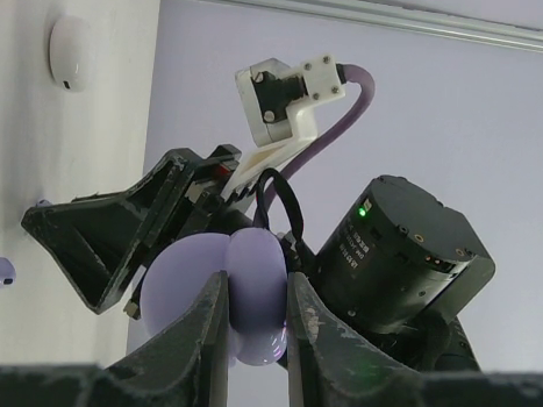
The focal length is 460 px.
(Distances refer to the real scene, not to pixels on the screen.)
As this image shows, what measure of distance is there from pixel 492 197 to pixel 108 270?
79.5 centimetres

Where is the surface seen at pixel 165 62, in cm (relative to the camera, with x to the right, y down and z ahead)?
(-18.4, -24.5, 79.3)

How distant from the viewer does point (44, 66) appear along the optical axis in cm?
28.4

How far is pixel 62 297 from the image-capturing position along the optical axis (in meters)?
0.36

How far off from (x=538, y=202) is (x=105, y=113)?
0.80 m

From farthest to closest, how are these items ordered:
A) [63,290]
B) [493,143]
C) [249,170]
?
[493,143]
[63,290]
[249,170]

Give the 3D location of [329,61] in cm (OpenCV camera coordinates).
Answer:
(2.6, -6.3, 20.3)

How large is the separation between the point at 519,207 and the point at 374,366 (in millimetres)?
913

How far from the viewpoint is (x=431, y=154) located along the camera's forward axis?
84.7 cm

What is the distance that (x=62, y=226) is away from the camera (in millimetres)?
255

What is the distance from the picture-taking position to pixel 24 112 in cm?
26.2

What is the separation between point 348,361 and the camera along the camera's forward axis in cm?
7.7

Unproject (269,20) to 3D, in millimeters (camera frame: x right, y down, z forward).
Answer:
(-5, -326, 818)

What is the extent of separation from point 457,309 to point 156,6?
643mm

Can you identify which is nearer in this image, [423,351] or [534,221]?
[423,351]

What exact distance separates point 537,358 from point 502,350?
0.07 meters

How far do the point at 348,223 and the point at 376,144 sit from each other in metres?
0.65

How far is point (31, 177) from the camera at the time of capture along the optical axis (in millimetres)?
279

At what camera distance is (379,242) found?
0.635ft

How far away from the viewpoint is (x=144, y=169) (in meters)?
0.78

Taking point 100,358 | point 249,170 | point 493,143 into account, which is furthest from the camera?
point 493,143

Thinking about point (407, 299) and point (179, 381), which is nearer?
point (179, 381)

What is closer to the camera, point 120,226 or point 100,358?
point 120,226
